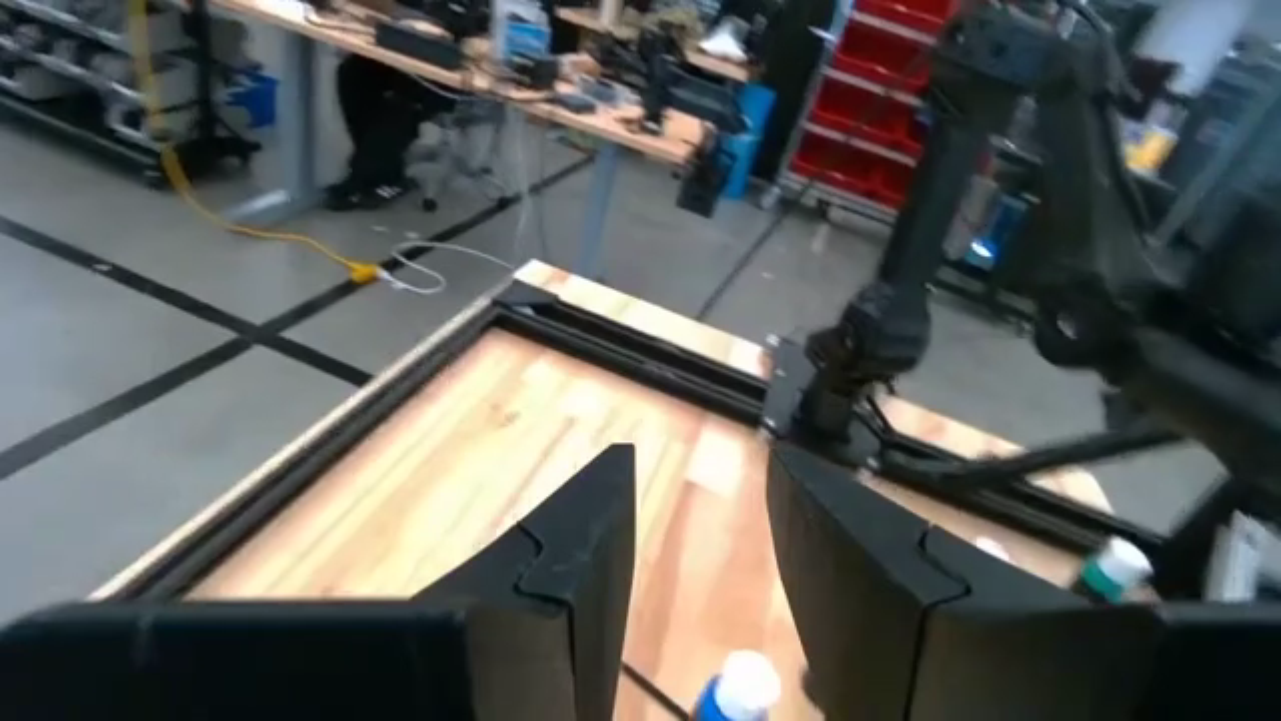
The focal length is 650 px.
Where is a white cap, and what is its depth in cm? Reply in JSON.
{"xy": [749, 683], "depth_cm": 31.6}
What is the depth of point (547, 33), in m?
2.12
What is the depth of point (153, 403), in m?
1.57
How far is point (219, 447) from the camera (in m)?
1.51
